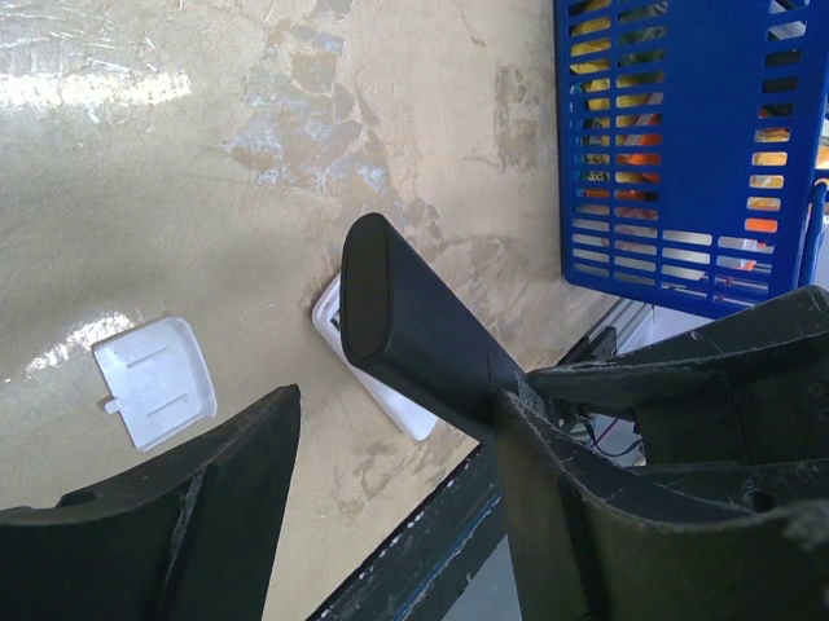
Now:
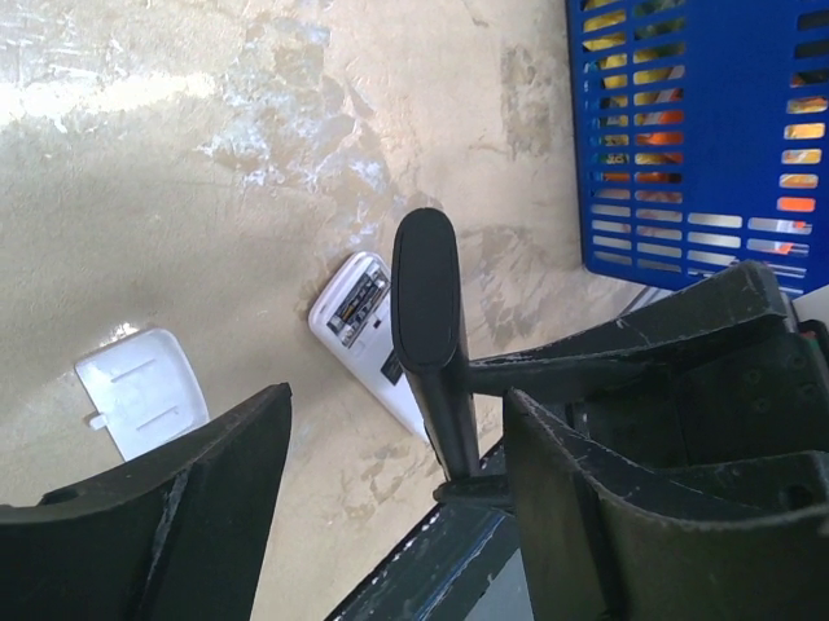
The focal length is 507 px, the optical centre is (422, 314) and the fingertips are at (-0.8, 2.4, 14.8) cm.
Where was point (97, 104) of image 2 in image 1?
[129, 97]
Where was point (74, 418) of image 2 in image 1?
[90, 401]
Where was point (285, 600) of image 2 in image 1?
[277, 592]
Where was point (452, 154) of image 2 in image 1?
[448, 164]
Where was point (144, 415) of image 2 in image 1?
[155, 402]
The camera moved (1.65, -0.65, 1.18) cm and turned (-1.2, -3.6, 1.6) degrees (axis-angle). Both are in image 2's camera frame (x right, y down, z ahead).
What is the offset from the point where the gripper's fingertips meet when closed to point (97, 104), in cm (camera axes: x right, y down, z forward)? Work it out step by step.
Same point in image 1: (129, 97)
Lens distortion: small
Without the rotation = (129, 97) rotated by (1.2, 3.6, -1.6) degrees = (162, 100)
Shift in x = 162 − 97 = 65 px
Pixels from centre = 162 − 422 = -260 px
Depth = (focal length × move right − pixels from centre × move ahead) ÷ shift = (507 × 1.65 − (-260) × 1.18) ÷ 65 = (836.55 − (-306.8)) ÷ 65 = 1143.35 ÷ 65 = 17.6 cm
Right of the camera ≈ -11.5 cm
Down from the camera ≈ -7.4 cm
Offset = (right, down, depth) − fingertips = (-11.5, -7.4, 17.6) − (-0.8, 2.4, 14.8) = (-10.7, -9.8, 2.8) cm
Would closing now pinch that exact spot? no
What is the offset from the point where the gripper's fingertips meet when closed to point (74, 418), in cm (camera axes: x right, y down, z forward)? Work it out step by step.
Same point in image 1: (90, 401)
Lens distortion: small
Without the rotation = (90, 401) rotated by (1.2, 3.6, -1.6) degrees = (137, 395)
Shift in x = 137 − 74 = 63 px
Pixels from centre = 137 − 422 = -285 px
Depth = (focal length × move right − pixels from centre × move ahead) ÷ shift = (507 × 1.65 − (-285) × 1.18) ÷ 63 = (836.55 − (-336.3)) ÷ 63 = 1172.85 ÷ 63 = 18.6 cm
Right of the camera ≈ -13.0 cm
Down from the camera ≈ 3.9 cm
Offset = (right, down, depth) − fingertips = (-13.0, 3.9, 18.6) − (-0.8, 2.4, 14.8) = (-12.2, 1.5, 3.8) cm
Would closing now pinch that exact spot? no
